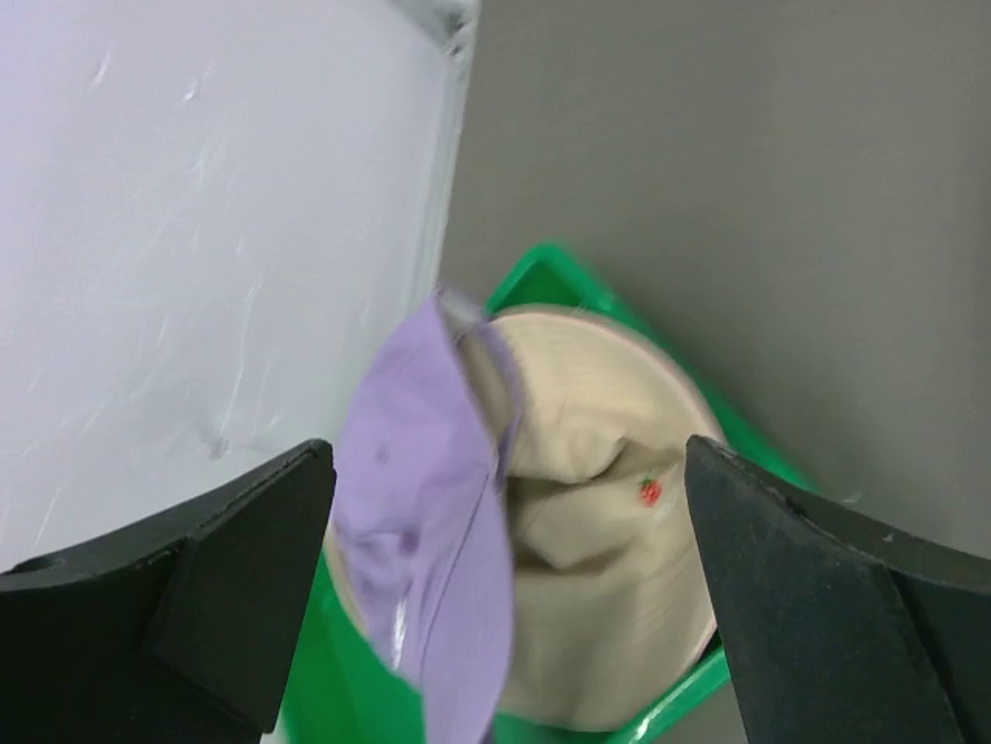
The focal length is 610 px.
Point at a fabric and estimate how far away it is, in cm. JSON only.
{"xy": [418, 541], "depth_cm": 31.6}
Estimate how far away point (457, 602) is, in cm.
27.7
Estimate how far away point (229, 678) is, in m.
0.09
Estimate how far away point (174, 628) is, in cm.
7.9
